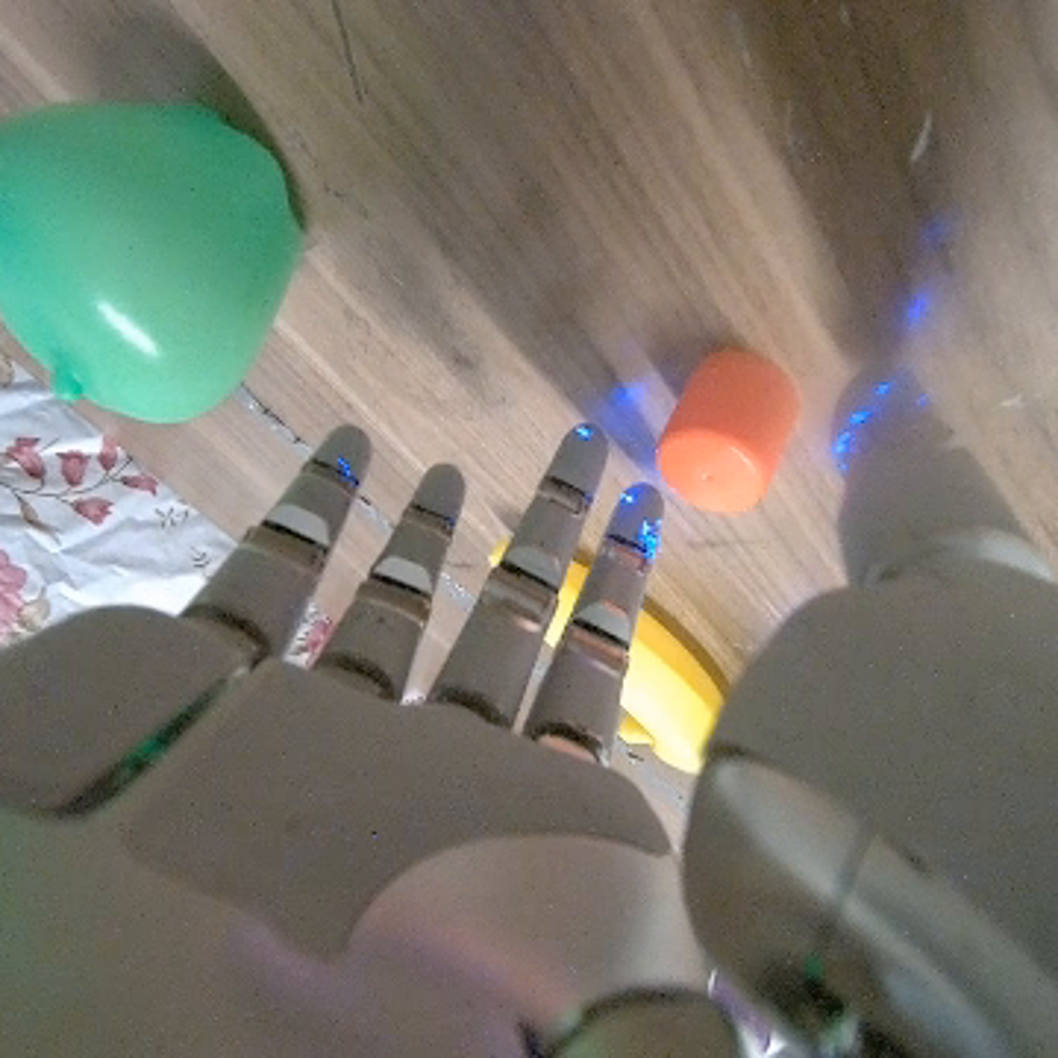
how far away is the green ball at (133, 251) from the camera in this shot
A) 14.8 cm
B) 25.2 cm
A
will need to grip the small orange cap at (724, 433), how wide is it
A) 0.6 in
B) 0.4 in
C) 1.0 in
C
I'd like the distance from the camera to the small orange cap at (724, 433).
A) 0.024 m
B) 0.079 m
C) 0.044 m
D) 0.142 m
D
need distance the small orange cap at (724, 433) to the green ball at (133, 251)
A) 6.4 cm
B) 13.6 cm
B
